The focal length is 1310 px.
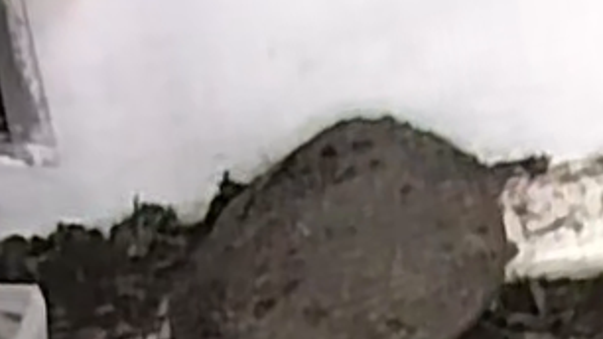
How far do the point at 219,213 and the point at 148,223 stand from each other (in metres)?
0.064

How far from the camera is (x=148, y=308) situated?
943 millimetres

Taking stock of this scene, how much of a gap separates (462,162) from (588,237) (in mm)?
110

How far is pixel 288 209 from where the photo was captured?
92.3 cm

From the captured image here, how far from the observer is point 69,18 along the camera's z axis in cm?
88.1

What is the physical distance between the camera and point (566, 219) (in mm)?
950

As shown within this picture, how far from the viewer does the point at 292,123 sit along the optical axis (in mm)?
962

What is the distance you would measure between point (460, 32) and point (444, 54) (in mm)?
22

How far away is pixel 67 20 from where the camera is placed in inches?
34.75

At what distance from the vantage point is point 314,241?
88.3cm

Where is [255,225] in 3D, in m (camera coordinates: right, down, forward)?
(-0.032, 0.039, 0.926)

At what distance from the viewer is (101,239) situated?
100.3 centimetres

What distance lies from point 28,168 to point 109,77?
0.363 ft

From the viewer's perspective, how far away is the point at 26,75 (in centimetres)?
93.2

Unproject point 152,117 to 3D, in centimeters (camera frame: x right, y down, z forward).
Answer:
(-10.4, -3.7, 94.6)

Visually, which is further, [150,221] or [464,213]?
[150,221]

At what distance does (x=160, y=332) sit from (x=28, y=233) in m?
0.151

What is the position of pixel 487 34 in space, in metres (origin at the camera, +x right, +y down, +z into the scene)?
(0.148, -0.108, 1.037)

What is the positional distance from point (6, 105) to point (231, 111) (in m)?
0.158
